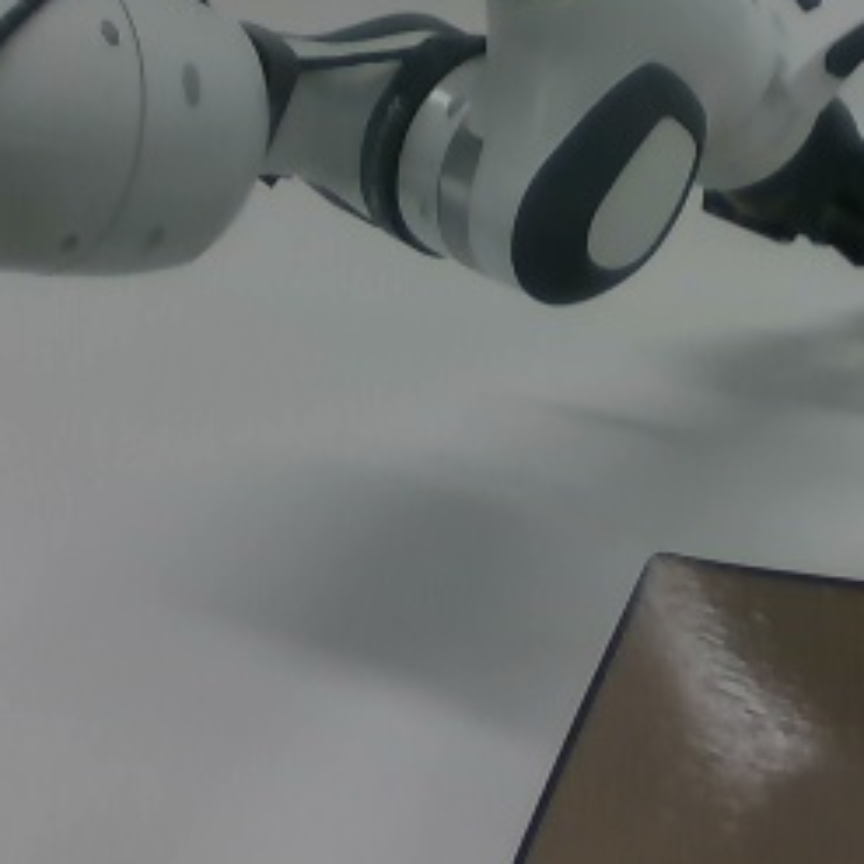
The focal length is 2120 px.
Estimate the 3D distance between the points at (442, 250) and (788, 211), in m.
0.193
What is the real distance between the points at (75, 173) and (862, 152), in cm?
46.6
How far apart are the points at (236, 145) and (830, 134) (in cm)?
37.3
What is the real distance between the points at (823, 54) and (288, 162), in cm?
24.7
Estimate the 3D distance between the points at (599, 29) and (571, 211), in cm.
7.6
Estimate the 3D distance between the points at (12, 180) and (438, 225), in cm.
27.0
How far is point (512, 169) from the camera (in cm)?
87.9
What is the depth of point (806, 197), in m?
1.022
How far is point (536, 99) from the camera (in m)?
0.876
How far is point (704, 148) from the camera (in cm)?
96.1
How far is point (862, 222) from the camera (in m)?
1.076
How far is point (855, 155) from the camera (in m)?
1.032
